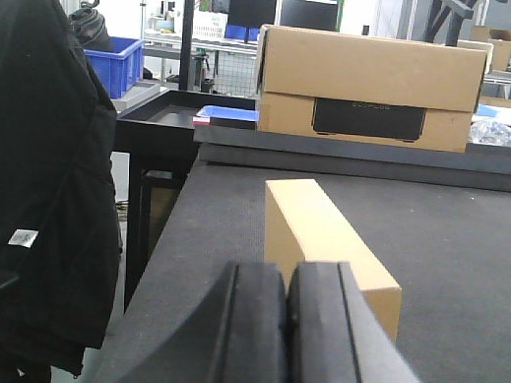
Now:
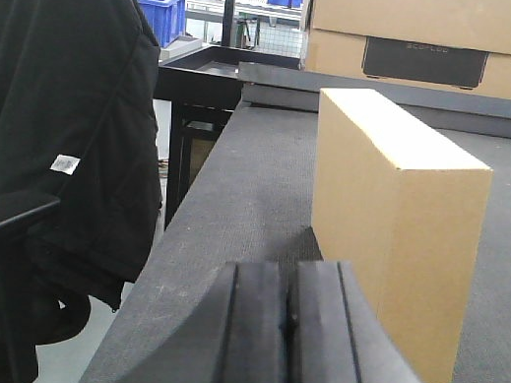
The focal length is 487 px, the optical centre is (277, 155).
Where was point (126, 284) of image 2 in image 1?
[87, 349]
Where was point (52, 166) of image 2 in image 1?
[10, 241]
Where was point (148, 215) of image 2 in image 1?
[107, 279]
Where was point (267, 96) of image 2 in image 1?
[223, 156]
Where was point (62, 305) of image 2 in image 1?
[22, 373]
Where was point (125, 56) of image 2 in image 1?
[82, 127]
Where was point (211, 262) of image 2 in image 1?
hidden
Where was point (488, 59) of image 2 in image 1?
[427, 115]
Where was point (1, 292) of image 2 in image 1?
out of view
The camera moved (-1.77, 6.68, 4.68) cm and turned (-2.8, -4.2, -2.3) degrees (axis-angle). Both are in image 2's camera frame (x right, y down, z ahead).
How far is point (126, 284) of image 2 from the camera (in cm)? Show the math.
Match in image 1: (87, 349)
Lens distortion: small
Without the rotation = (87, 349) rotated by (2.8, 4.2, 2.3) degrees = (123, 311)
Disparity in y = 311 - 284 = 27 px
Pixels from centre = 311 - 155 = 156 px
Depth = (focal length * move down - pixels from centre * move ahead) / disparity = (487 * 6.68 - 156 * 4.68) / 27 = (3253.16 - 730.08) / 27 = 2523.08 / 27 = 93.4 cm
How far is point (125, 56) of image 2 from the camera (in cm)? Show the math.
Match in image 1: (82, 127)
Lens distortion: small
Without the rotation = (82, 127) rotated by (2.8, 4.2, 2.3) degrees = (123, 97)
Disparity in y = 97 - 56 = 41 px
Pixels from centre = 97 - 155 = -58 px
Depth = (focal length * move down - pixels from centre * move ahead) / disparity = (487 * 6.68 - (-58) * 4.68) / 41 = (3253.16 - (-271.44)) / 41 = 3524.6 / 41 = 86.0 cm
